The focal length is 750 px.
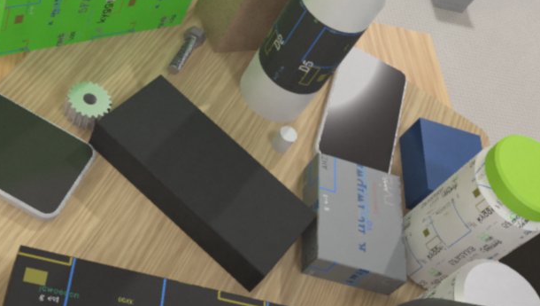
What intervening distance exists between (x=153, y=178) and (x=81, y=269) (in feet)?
0.31

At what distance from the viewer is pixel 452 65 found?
7.700 ft

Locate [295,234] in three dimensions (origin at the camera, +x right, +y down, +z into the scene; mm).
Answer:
(18, 58, 533)

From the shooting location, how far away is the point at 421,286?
58.5 centimetres

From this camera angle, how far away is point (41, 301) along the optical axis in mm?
422

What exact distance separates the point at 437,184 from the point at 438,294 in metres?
0.17

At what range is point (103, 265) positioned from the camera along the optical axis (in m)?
0.45

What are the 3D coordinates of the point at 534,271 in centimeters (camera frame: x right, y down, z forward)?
(36.3, 16.3, 105.4)

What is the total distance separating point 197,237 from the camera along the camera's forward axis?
1.715ft

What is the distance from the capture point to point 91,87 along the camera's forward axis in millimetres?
543

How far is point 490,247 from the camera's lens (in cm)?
53.0

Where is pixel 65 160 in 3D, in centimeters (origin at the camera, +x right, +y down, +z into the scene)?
(-14.1, 0.6, 51.1)

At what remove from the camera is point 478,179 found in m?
0.51

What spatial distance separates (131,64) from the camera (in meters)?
0.59
